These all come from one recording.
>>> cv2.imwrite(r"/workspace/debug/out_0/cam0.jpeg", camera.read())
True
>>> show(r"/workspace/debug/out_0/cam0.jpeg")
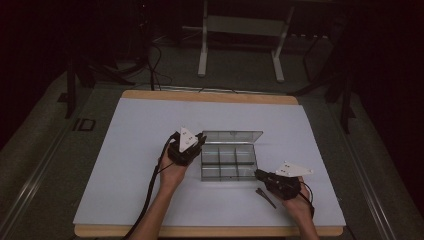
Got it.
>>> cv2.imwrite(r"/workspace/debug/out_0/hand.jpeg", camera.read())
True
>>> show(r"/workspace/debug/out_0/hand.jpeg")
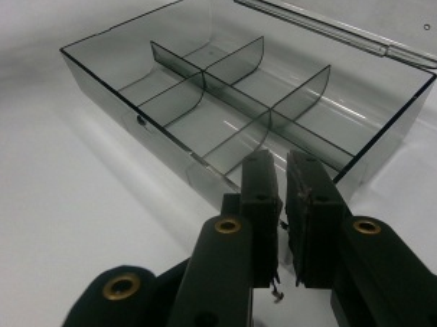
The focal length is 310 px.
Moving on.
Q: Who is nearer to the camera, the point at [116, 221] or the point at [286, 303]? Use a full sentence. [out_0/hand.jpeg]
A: Checking the point at [116, 221] against the point at [286, 303], the one with less depth is the point at [286, 303].
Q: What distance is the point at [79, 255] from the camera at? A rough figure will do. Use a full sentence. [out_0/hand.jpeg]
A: Looking through the camera, the point at [79, 255] is about 0.16 m away.
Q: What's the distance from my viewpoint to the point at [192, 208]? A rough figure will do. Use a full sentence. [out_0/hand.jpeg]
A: The z-distance from the camera to the point at [192, 208] is 0.17 m.
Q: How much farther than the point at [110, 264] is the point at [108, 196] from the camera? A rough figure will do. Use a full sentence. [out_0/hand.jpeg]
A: The difference in camera distance, the point at [108, 196] minus the point at [110, 264], is 0.03 m.
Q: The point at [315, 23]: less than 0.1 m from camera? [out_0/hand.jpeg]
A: No.
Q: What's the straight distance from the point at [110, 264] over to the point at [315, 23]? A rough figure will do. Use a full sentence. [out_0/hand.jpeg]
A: The real-world distance between the point at [110, 264] and the point at [315, 23] is approximately 0.18 m.
